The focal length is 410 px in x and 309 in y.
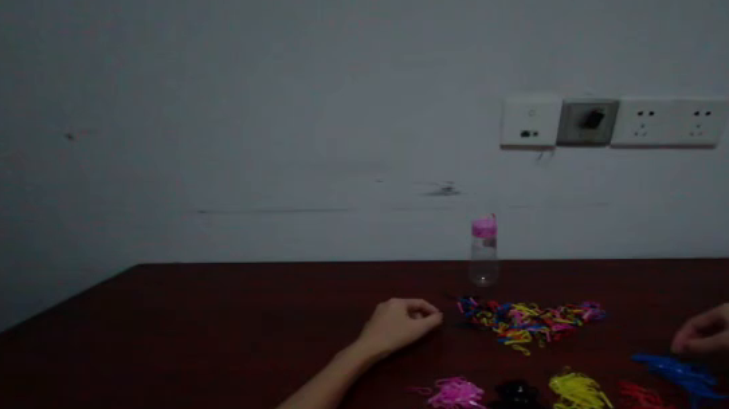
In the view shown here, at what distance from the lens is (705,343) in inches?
12.31

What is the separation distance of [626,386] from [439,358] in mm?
194

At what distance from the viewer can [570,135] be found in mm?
615

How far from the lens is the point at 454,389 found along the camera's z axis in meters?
0.357

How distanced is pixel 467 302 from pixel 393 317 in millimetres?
150

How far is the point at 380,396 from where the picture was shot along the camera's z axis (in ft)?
1.197

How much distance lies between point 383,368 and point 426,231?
0.346 metres

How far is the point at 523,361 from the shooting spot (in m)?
0.392

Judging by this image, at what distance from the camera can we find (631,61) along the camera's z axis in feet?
1.899

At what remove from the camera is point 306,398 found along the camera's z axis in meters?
0.329

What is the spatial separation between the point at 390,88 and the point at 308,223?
306 millimetres

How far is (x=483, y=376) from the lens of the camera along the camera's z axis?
375 millimetres

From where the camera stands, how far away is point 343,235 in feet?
2.373

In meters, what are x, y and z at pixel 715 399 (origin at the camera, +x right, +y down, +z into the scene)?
(0.321, 0.233, 0.293)

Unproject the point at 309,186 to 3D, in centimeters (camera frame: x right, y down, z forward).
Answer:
(-8.3, -3.3, 72.7)

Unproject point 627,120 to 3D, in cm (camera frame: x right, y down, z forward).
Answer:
(39.4, -16.7, 59.4)
